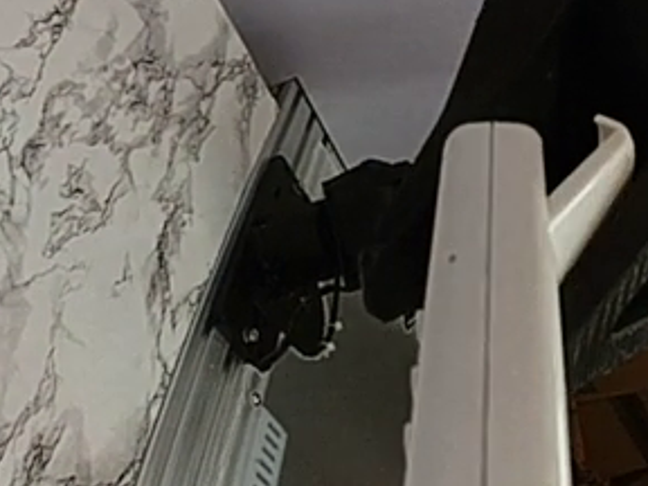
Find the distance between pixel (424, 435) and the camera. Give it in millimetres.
74 mm

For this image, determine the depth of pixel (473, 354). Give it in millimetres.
81 mm

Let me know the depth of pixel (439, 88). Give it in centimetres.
72.7 cm

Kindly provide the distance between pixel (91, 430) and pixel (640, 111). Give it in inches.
13.6 in

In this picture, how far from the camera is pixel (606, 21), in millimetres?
151 mm

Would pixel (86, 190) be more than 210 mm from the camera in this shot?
yes

